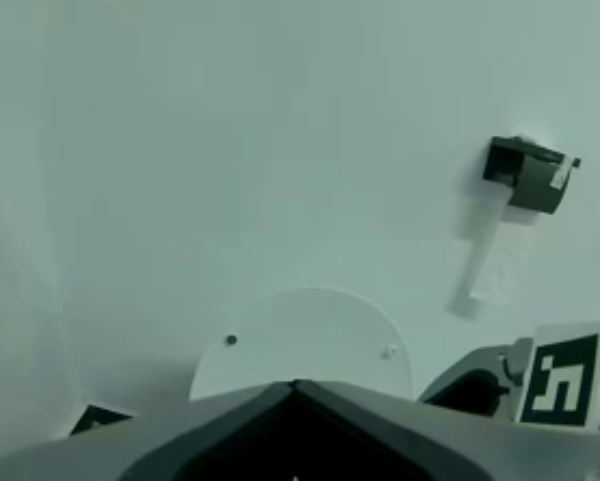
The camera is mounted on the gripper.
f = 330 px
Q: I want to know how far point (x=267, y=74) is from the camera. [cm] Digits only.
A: 60.9
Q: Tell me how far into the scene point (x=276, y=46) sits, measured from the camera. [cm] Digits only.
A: 58.8
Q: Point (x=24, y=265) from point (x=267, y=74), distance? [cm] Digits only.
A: 72.0
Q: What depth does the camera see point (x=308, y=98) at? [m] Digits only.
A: 0.628
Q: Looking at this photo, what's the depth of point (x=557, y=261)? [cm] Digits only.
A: 74.9
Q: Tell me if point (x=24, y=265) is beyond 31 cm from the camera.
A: Yes.
